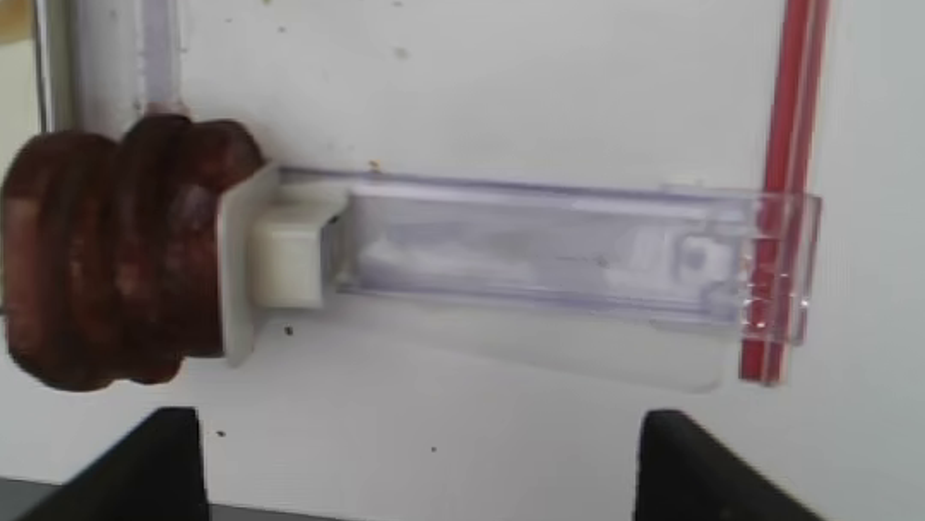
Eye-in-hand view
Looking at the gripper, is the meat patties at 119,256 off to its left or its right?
Left.
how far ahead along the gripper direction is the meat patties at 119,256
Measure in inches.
Approximately 2.5in.
